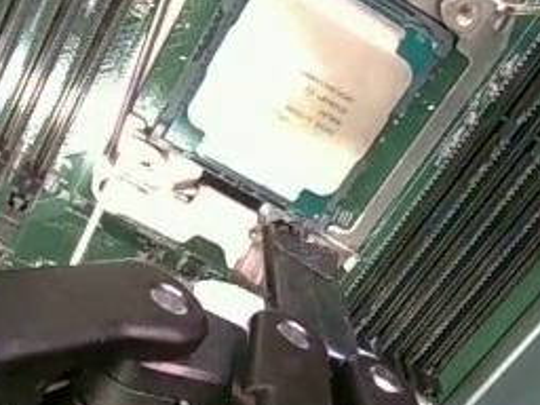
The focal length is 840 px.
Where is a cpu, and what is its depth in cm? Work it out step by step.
Location: (311, 87)
Edge pixels: (242, 177), (354, 3)
Apparent size = √((354 − 242)² + (177 − 3)²) = 207 px
Real size ≈ 4.8 cm
Distance from the camera = focal length × real size / apparent size = 840 × 4.8 / 207 = 19.5 cm
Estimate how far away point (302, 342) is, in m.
0.13
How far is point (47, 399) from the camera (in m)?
0.11
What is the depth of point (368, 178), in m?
0.21
